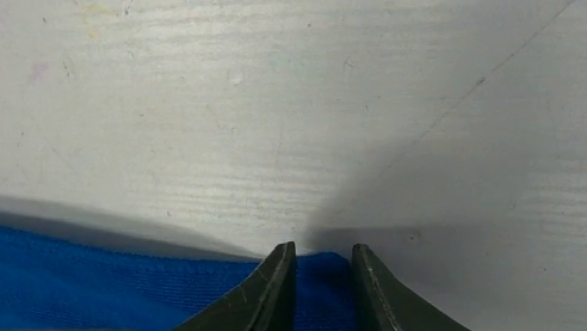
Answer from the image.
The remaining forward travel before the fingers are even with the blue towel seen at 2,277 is 20 millimeters.
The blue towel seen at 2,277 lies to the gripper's left.
